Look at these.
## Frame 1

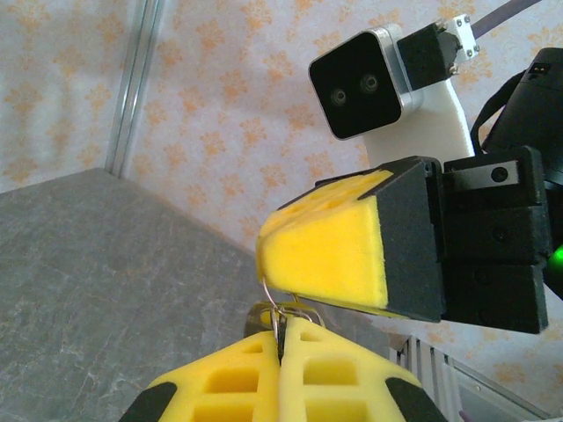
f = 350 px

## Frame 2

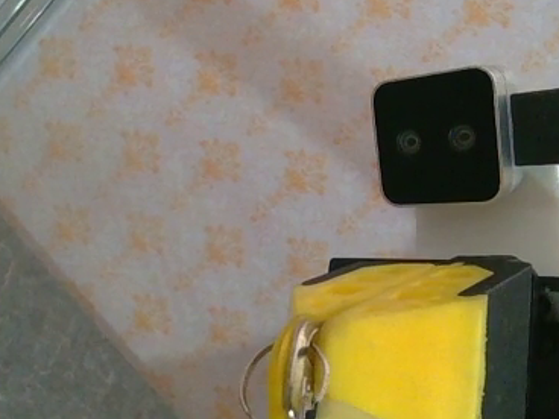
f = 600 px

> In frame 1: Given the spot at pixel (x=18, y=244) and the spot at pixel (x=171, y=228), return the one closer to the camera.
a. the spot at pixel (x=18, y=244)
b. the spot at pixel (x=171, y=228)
a.
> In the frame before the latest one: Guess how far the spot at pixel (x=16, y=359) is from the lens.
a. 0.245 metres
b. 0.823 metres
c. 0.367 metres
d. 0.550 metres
c.
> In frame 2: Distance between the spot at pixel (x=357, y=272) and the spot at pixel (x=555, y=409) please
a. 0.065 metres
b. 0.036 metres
a.
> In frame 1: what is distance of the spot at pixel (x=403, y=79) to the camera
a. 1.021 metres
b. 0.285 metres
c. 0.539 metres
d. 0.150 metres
d.
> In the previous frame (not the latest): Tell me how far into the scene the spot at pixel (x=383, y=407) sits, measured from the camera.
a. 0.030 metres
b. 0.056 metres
b.
